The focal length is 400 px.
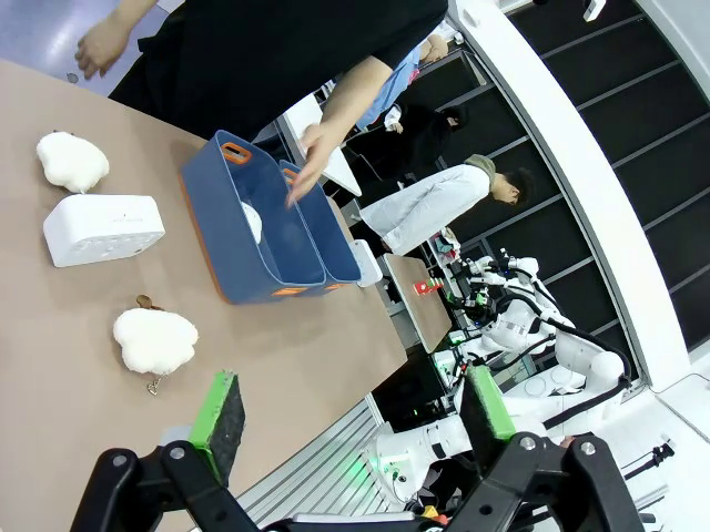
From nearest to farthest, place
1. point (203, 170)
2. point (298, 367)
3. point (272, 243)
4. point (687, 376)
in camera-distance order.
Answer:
point (203, 170)
point (298, 367)
point (272, 243)
point (687, 376)

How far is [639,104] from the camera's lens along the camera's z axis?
3198 millimetres

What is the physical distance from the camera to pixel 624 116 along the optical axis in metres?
3.284

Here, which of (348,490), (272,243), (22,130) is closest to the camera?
(22,130)

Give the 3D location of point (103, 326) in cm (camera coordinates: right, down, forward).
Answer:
(-26.0, 5.7, 35.9)

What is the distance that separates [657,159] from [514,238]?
1848 millimetres

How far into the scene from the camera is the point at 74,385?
298 mm

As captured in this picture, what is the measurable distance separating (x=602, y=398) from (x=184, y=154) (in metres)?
0.988

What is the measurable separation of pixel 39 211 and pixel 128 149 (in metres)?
0.206

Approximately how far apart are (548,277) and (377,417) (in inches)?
135.92

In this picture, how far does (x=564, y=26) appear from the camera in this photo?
3.398 metres

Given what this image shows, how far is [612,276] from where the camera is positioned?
3468mm

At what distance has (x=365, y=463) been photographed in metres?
0.975

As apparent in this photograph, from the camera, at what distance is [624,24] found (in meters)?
3.120

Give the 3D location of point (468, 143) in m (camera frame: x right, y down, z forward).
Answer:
(1.246, -1.406, 4.136)

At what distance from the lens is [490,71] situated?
3947 millimetres

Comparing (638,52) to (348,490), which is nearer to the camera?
(348,490)

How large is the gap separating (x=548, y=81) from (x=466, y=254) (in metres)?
2.127

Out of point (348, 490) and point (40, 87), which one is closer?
point (40, 87)

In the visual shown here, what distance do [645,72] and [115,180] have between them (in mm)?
4759

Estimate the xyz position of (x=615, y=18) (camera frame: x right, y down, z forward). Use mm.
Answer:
(2898, -2827, 3145)

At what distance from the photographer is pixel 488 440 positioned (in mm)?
108

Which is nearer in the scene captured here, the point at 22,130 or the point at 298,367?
the point at 22,130
